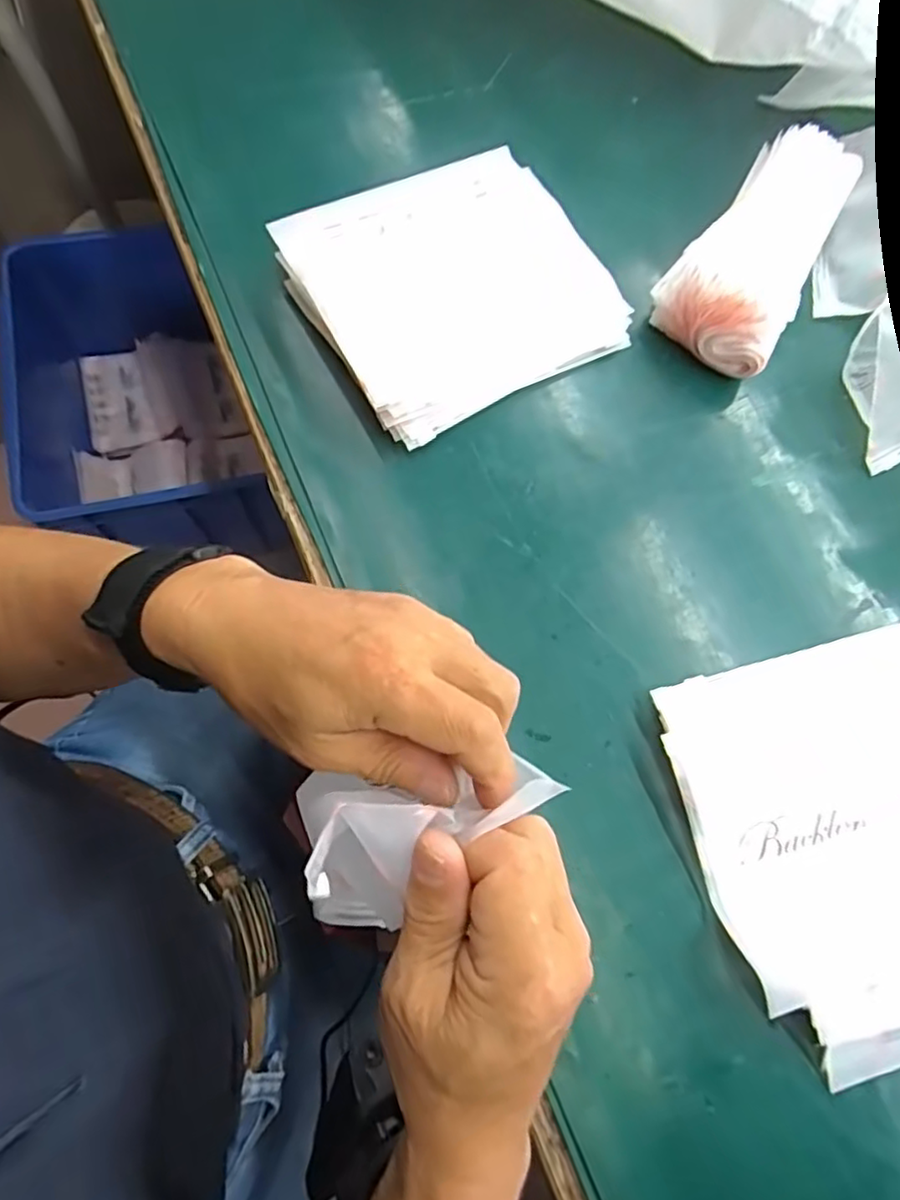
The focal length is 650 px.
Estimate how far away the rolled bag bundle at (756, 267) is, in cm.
46.3
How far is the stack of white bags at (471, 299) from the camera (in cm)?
44.6
